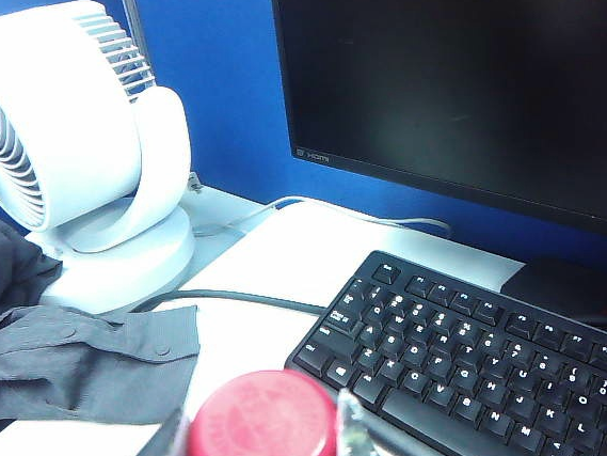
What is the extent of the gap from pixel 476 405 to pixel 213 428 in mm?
286

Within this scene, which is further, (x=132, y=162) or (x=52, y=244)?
(x=52, y=244)

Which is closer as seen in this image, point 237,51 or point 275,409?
point 275,409

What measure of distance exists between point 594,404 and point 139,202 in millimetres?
422

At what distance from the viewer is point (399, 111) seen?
1.086 ft

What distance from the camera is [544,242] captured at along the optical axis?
1.538 feet

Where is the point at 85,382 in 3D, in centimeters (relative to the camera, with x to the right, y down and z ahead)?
(-16.7, 11.9, 37.8)

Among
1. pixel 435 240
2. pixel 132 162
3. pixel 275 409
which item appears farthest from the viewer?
pixel 435 240

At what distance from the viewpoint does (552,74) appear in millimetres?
262

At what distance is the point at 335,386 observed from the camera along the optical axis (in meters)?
0.36

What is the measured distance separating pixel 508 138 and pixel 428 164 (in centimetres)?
6.0

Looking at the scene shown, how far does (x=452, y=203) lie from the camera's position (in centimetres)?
51.1

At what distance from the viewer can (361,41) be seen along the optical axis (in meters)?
0.32

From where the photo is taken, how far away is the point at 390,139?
0.35 m

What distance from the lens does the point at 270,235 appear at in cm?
55.3

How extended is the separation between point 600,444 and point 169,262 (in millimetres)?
422

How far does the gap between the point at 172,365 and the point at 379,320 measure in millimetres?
172

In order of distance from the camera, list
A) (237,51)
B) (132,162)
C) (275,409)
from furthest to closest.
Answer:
(237,51) → (132,162) → (275,409)

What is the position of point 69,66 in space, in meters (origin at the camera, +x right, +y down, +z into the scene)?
(-0.201, -0.139, 0.420)

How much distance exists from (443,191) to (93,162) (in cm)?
30.6

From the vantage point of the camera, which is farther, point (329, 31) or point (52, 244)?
point (52, 244)

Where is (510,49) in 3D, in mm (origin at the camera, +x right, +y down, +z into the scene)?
(115, -99, 268)

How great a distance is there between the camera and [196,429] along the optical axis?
0.294ft
